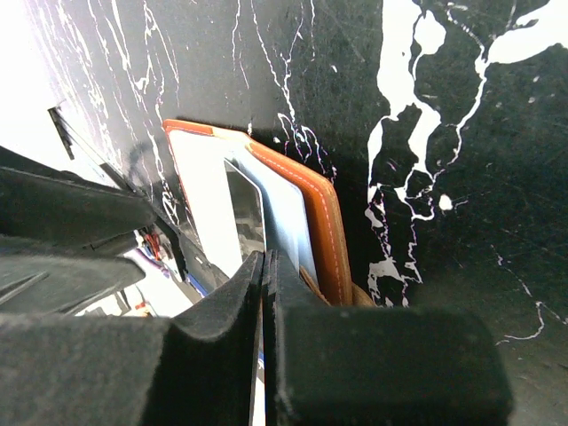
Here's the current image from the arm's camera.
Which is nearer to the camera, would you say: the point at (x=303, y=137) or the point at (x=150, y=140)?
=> point at (x=303, y=137)
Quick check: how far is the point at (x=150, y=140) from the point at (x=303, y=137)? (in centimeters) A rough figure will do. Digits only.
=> 18
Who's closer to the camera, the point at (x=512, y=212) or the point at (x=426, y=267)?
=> point at (x=512, y=212)
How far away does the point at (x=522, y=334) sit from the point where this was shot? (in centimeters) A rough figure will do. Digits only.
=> 10
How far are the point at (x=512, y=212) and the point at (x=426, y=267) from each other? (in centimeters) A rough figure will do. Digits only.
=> 3
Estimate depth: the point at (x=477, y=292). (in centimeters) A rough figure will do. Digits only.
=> 10
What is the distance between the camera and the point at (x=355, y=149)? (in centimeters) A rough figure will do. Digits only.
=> 11
